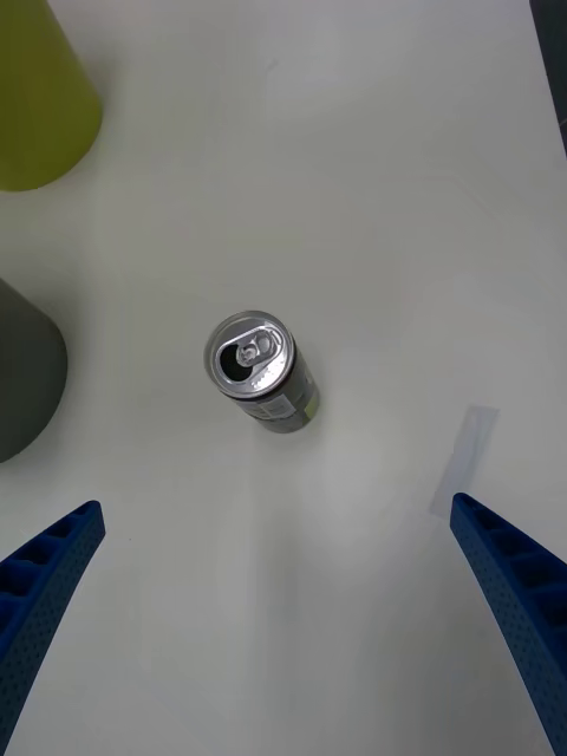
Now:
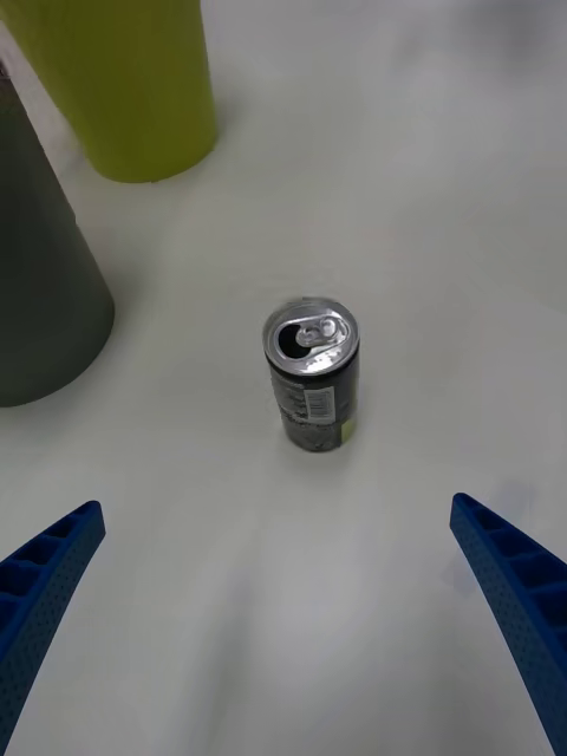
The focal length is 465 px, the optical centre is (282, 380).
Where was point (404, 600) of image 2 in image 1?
[395, 543]
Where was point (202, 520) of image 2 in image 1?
[206, 520]
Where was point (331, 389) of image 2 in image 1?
[282, 396]
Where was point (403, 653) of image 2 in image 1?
[403, 587]
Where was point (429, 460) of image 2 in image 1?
[392, 412]
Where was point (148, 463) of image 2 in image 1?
[143, 482]
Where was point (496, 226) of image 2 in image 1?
[410, 145]
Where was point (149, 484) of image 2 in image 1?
[150, 501]
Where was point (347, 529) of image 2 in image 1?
[334, 495]
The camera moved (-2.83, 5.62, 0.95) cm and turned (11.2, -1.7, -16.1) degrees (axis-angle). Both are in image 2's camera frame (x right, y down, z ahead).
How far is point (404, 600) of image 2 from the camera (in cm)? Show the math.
Same point in image 1: (395, 543)
Lens distortion: small
With the camera's turn undone = (395, 543) rotated by (-11.2, 1.7, 16.1) degrees = (353, 686)
Parallax in y = 686 - 600 = 86 px
Pixels from centre = 686 - 380 = 306 px
Depth = (focal length * move down - pixels from centre * move ahead) / parallax = (465 * 5.62 - 306 * 0.95) / 86 = (2613.3 - 290.7) / 86 = 2322.6 / 86 = 27.0 cm
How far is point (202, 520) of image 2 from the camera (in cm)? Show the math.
Same point in image 1: (206, 520)
Lens distortion: small
With the camera's turn undone = (206, 520) rotated by (-11.2, 1.7, 16.1) degrees = (163, 597)
Parallax in y = 597 - 520 = 77 px
Pixels from centre = 597 - 380 = 217 px
Depth = (focal length * move down - pixels from centre * move ahead) / parallax = (465 * 5.62 - 217 * 0.95) / 77 = (2613.3 - 206.15) / 77 = 2407.15 / 77 = 31.3 cm
